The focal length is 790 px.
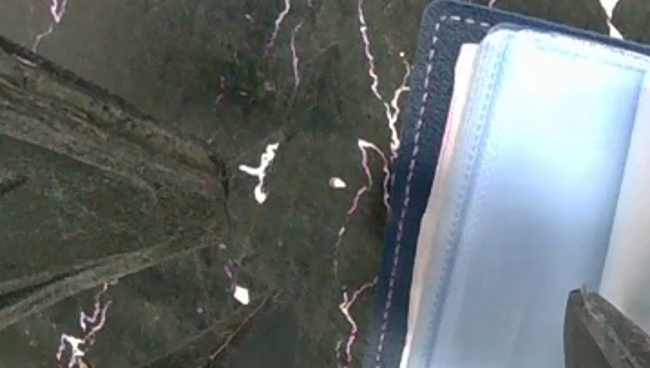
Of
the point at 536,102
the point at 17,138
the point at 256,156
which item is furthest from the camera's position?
the point at 256,156

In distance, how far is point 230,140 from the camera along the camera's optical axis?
0.635ft

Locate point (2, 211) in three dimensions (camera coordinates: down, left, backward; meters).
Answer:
(0.004, 0.048, -0.129)

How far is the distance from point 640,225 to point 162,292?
12.9cm

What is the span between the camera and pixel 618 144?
0.467 ft

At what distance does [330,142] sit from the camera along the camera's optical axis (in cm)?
18.2

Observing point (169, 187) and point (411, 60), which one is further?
point (411, 60)

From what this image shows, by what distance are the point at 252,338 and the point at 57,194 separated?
1.53 inches

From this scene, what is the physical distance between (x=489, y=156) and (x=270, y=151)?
0.06 m

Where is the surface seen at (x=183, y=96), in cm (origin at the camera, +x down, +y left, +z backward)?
(-2.0, 3.2, -19.6)

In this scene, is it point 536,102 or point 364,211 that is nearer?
point 536,102

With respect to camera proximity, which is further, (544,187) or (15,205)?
(544,187)

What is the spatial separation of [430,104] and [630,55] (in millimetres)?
45

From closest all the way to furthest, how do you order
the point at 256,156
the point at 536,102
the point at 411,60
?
the point at 536,102
the point at 411,60
the point at 256,156

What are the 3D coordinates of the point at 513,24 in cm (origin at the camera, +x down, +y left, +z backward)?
(-3.2, -3.8, -15.6)

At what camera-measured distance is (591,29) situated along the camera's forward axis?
0.490 ft

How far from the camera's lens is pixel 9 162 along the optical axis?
0.410 ft

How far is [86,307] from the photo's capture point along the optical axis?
0.23m

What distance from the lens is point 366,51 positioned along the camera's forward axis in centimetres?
17.2

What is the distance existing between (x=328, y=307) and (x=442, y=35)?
73 mm

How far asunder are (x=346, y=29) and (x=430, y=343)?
7.0 centimetres

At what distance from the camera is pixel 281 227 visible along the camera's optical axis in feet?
0.64

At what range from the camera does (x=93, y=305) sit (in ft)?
0.75
